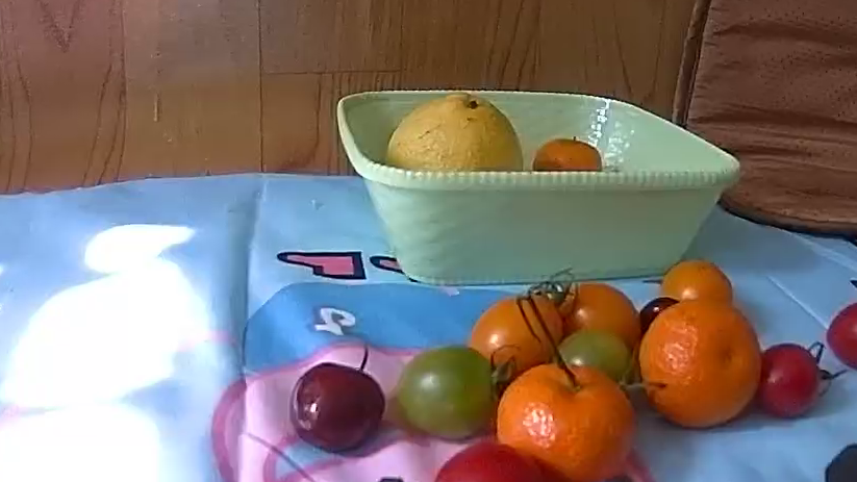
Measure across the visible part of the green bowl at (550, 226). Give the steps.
Actual size ≈ 15.2 cm
Edge pixels: (368, 187), (726, 187)
Size in pixels = 726 - 368 = 358 px
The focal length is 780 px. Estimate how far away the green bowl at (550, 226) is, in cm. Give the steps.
Depth = focal length * actual size / size in pixels = 780 * 15.2 / 358 = 33.1 cm
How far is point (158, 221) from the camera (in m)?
0.354
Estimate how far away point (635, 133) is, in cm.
43.1
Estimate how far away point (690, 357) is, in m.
0.236
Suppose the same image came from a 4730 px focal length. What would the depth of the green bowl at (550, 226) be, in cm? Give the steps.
Depth = focal length * actual size / size in pixels = 4730 * 15.2 / 358 = 200.8 cm
